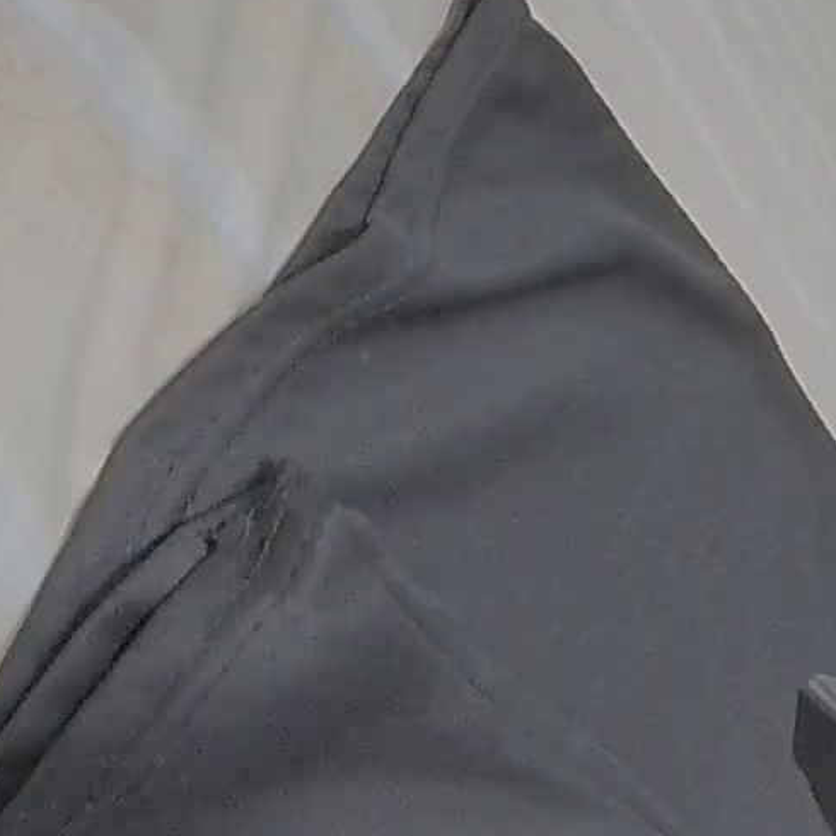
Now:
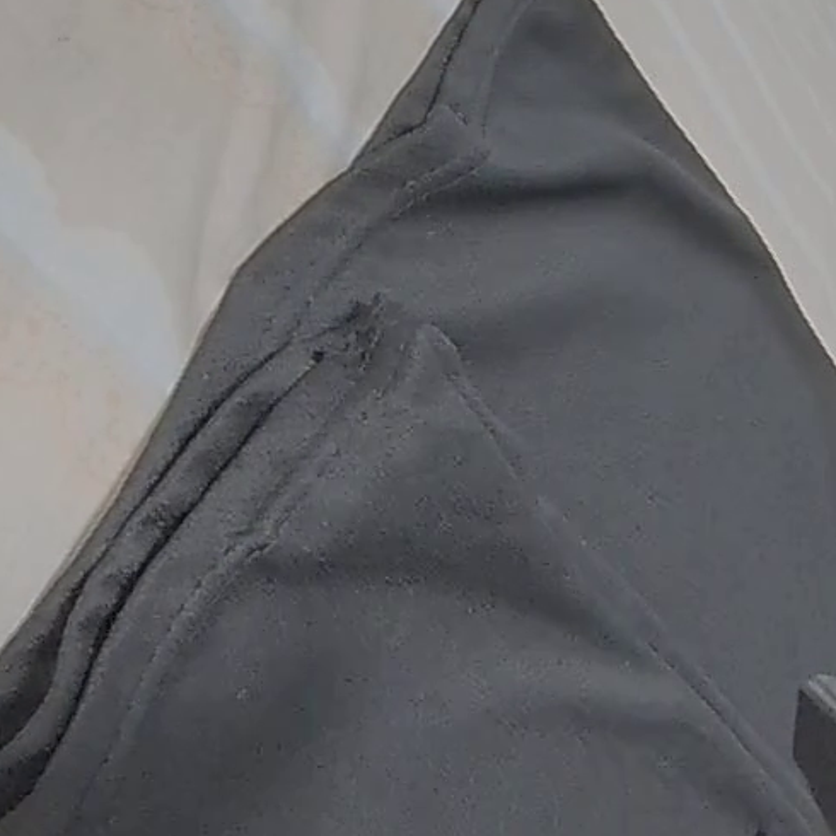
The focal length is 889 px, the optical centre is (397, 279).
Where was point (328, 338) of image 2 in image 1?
[225, 515]
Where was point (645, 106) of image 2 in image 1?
[628, 170]
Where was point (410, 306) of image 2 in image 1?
[325, 468]
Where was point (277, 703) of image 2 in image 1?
out of view
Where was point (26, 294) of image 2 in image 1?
out of view
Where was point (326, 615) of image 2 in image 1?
out of view
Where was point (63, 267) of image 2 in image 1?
out of view
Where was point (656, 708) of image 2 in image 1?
out of view
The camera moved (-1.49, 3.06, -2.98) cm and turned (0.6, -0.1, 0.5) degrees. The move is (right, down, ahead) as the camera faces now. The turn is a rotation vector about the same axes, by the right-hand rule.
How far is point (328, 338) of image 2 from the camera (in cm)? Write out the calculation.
In image 1: (225, 515)
Lens distortion: small
With the camera's turn undone = (225, 515) rotated by (-0.6, 0.1, -0.5) degrees = (228, 526)
Shift in y = 526 - 338 = 188 px
Pixels from centre = 526 - 279 = 247 px
Depth = (focal length * move down - pixels from centre * move ahead) / shift = (889 * 3.06 - 247 * (-2.98)) / 188 = (2720.34 - (-736.06)) / 188 = 3456.4 / 188 = 18.4 cm
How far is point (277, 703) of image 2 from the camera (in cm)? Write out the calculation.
In image 1: out of view, so can't triangulate
Depth by eye ~ 14.4 cm
